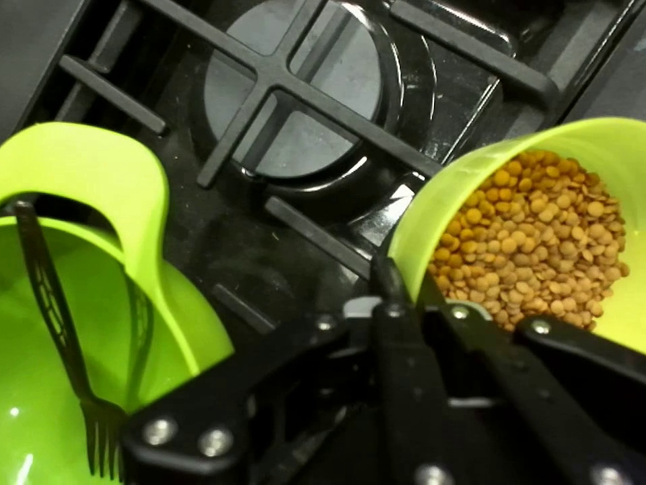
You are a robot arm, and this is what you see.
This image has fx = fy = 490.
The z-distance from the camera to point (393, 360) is 9.9 centimeters.
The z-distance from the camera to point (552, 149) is 19.0 centimeters.
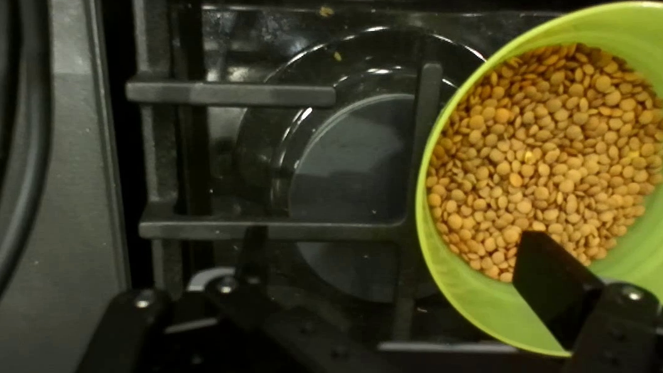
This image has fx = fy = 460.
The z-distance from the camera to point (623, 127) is 18.4 centimeters.
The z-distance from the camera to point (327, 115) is 22.5 centimeters.
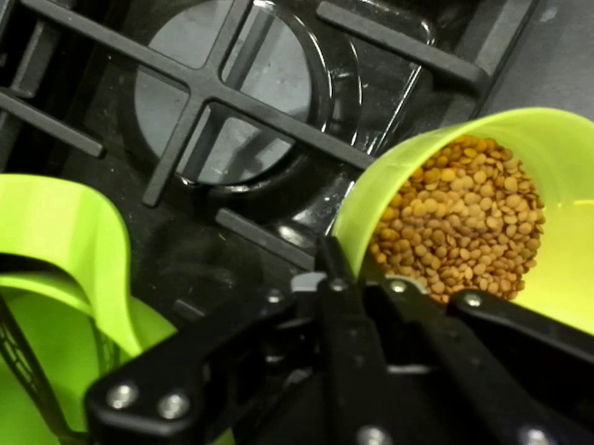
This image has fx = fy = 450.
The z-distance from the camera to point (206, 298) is 32.8 centimeters.
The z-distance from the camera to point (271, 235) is 24.4 centimeters.
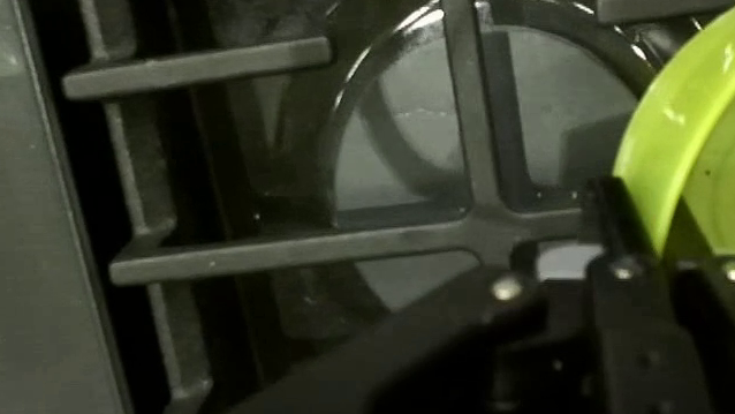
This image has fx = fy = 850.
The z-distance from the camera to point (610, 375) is 9.3 centimeters.
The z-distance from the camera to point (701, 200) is 19.6 centimeters.
